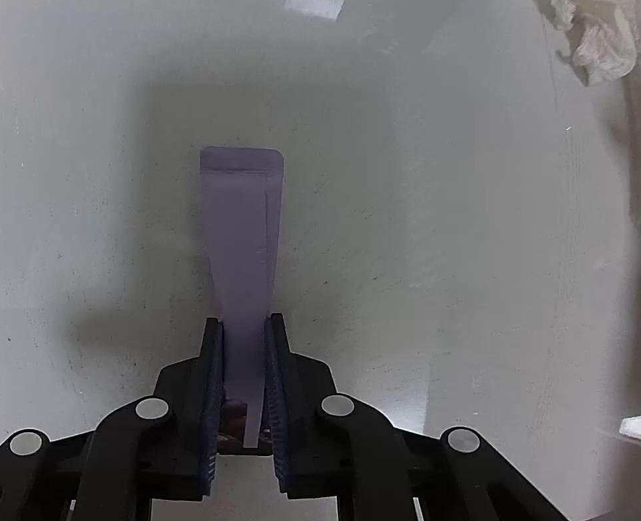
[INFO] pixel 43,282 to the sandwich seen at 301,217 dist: Not in the image
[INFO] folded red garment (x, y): Folded red garment not found
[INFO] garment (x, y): Garment not visible
